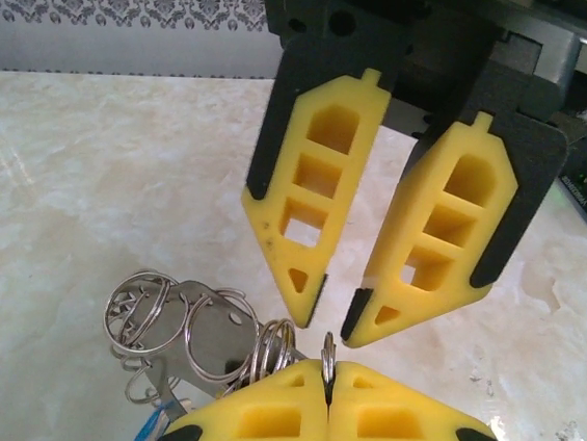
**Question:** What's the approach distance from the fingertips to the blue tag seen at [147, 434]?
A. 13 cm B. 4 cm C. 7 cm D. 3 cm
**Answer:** C

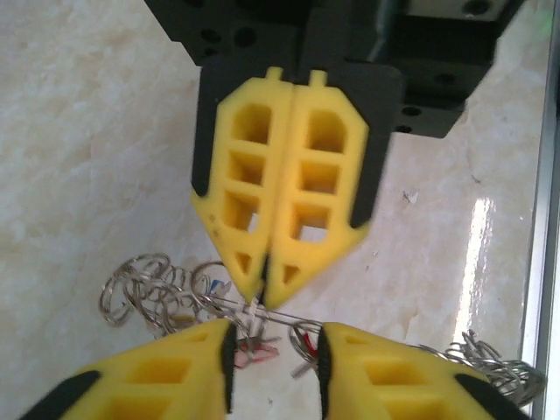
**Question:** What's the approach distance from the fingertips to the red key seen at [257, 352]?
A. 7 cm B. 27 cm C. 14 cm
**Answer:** C

